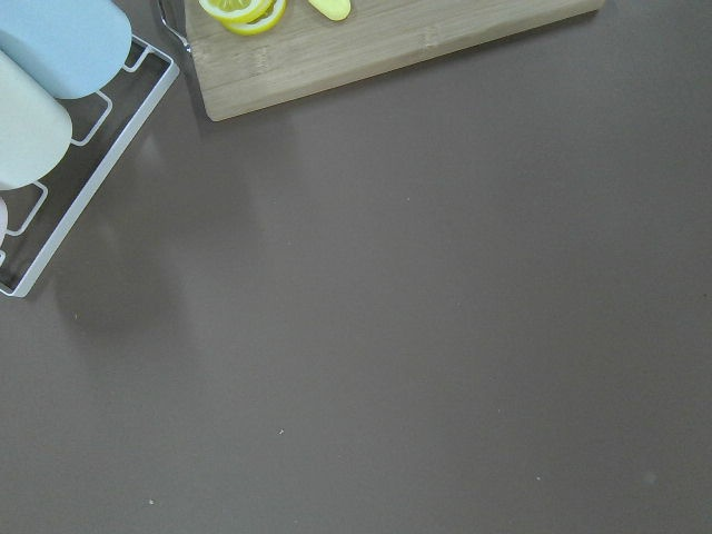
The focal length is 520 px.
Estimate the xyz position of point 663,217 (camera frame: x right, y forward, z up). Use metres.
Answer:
(0.231, 0.389, 0.040)

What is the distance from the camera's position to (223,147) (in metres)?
0.419

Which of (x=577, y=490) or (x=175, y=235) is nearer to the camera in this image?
(x=577, y=490)

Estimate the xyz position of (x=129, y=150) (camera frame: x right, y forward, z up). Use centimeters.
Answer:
(-18.6, 42.4, 9.8)

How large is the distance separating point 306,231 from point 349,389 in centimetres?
12.5

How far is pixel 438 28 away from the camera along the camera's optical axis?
40.8 cm

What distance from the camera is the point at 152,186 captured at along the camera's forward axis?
16.46 inches

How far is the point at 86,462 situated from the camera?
39.1 cm

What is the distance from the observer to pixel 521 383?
1.245 ft

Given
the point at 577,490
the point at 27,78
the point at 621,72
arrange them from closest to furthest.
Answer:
the point at 27,78 → the point at 577,490 → the point at 621,72

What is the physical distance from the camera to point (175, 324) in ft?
1.316

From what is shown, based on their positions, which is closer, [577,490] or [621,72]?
[577,490]

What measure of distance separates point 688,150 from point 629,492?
25.8cm

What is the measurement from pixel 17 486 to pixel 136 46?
0.363 m

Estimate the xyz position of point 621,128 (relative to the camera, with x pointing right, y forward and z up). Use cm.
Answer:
(20.5, 40.1, 11.0)

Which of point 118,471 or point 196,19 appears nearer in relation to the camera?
point 118,471

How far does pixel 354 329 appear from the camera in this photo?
1.287 feet

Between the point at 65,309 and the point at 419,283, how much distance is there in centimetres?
28.0

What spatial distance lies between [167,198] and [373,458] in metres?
0.258

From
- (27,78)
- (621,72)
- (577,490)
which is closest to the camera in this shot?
(27,78)

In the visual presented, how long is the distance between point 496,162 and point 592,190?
75 millimetres

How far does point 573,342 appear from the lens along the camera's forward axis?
381mm

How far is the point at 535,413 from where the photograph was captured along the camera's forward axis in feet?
1.233
